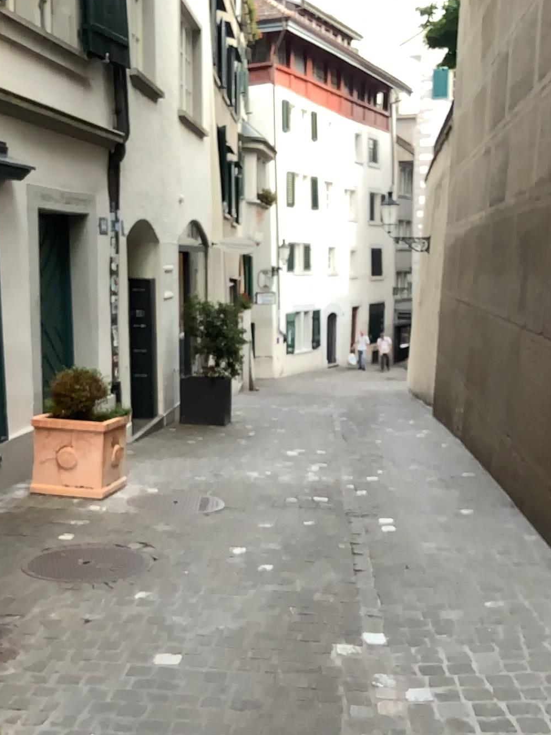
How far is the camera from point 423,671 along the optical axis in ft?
11.4

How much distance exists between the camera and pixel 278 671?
3.45m

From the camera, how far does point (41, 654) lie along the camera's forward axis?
139 inches

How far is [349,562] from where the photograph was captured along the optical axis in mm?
4846

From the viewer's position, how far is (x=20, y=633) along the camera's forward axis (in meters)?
3.72

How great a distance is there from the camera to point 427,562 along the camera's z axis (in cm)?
487

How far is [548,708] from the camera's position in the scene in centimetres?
313

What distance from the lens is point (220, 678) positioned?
3355mm
